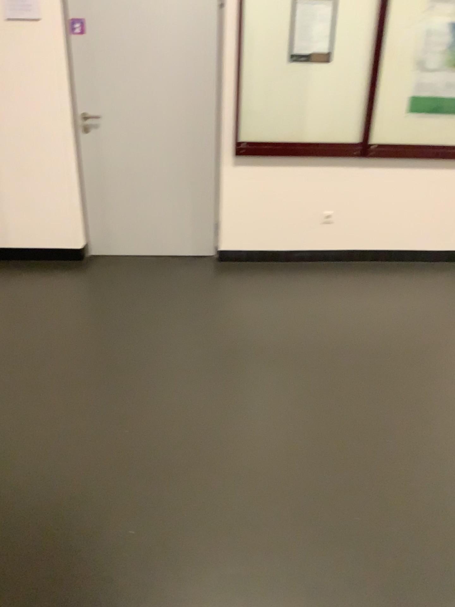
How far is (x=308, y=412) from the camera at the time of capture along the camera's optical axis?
224 centimetres

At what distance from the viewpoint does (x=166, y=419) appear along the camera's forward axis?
2.17 m

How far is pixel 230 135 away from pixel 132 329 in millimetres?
1553

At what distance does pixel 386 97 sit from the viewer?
3463mm

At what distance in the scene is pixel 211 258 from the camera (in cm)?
393

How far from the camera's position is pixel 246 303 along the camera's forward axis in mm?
3246

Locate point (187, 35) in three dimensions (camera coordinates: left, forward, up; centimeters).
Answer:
(26, 333, 172)

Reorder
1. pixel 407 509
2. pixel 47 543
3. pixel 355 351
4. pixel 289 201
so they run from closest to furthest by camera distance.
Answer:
pixel 47 543 → pixel 407 509 → pixel 355 351 → pixel 289 201

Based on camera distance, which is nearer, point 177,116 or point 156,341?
point 156,341

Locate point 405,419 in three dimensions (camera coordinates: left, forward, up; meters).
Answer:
(-0.78, 2.21, -0.54)

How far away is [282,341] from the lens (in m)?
2.81

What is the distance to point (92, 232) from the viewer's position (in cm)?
386

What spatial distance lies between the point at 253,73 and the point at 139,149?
945mm

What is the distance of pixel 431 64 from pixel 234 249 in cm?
183

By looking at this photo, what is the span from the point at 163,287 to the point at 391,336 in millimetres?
1509

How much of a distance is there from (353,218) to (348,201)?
14 cm

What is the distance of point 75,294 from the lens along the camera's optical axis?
10.9 feet

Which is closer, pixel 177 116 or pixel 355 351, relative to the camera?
pixel 355 351

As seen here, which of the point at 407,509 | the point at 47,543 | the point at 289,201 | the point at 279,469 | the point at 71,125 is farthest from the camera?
the point at 289,201

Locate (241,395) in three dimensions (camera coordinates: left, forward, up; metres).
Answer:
(-0.07, 2.34, -0.46)

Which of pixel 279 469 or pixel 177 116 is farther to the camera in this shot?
pixel 177 116

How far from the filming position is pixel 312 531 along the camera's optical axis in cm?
167

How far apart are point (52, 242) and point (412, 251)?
277 centimetres
